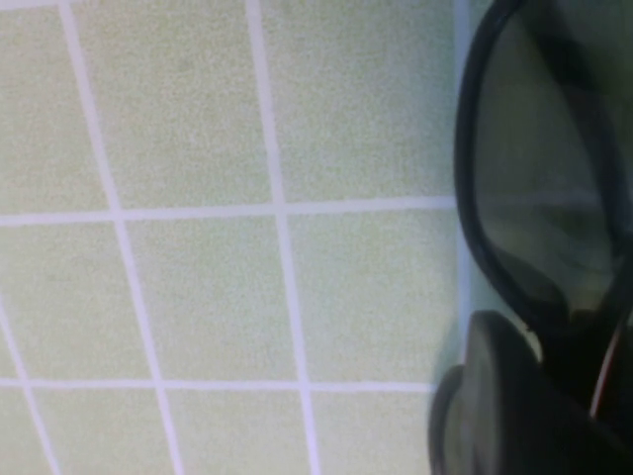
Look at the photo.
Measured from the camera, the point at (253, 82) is 13.3 centimetres away.
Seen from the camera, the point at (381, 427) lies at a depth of 16.6 centimetres.
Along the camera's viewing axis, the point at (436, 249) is 14.4 centimetres out.
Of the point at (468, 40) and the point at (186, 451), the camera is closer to the point at (468, 40).
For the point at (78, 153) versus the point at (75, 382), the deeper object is the point at (75, 382).
